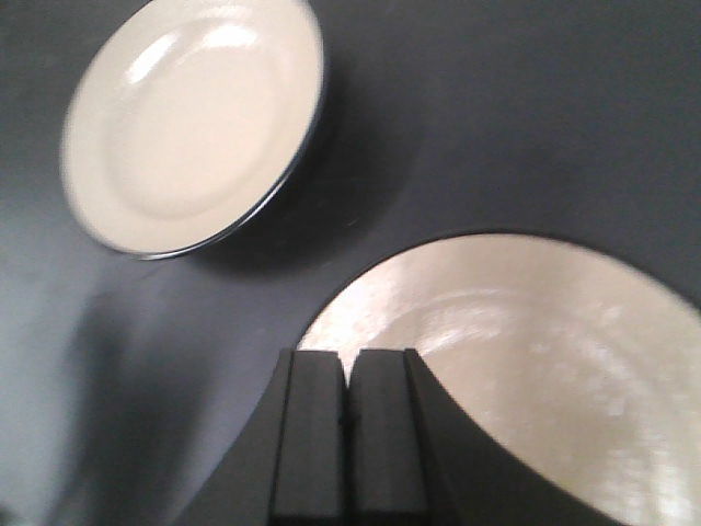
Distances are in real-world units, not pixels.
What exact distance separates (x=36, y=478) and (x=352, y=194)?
0.310 m

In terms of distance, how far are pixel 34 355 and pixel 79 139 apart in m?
0.175

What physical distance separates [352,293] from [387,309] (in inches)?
0.82

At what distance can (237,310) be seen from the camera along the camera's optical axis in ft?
1.210

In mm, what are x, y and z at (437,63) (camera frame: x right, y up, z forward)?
(59, 122, 362)

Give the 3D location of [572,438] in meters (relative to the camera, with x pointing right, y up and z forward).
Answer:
(0.093, -0.081, 0.229)

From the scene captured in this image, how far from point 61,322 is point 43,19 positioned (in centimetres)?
34.4

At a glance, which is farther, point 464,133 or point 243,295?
point 243,295

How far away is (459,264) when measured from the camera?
26.9 centimetres

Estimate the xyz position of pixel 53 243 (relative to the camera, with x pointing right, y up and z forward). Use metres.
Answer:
(-0.251, 0.002, 0.464)

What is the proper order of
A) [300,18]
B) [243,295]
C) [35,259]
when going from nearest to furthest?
[300,18] → [243,295] → [35,259]

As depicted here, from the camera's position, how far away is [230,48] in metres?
0.384

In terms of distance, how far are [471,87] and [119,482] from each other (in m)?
0.350

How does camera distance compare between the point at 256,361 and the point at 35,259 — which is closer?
the point at 256,361

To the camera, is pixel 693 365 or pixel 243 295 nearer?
pixel 693 365

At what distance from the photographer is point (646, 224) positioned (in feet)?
0.921

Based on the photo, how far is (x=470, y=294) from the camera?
0.265 metres

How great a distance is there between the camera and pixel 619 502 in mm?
215

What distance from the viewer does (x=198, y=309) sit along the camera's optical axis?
38.2 centimetres

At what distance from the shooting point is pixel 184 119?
397 mm

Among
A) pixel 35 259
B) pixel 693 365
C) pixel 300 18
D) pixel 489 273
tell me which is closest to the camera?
pixel 693 365

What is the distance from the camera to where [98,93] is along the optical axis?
417 millimetres

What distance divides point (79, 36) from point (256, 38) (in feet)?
0.892
